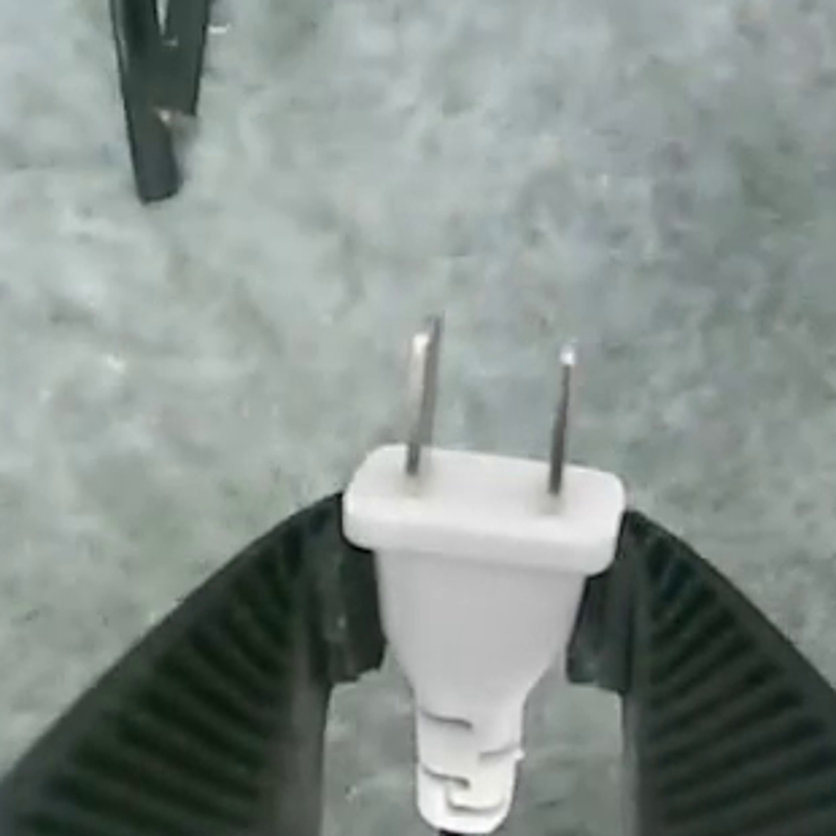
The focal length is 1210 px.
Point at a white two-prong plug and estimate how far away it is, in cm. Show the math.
Position in the image: (489, 543)
Endpoints: (345, 523), (574, 617)
Apparent size = sqrt((574 - 345)^2 + (617 - 523)^2) = 248 px
Physical size: about 2.5 cm
Depth = focal length * physical size / apparent size = 1210 * 2.5 / 248 = 12.2 cm
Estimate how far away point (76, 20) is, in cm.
15.5
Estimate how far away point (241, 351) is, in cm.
17.1
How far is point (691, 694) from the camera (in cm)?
10.3
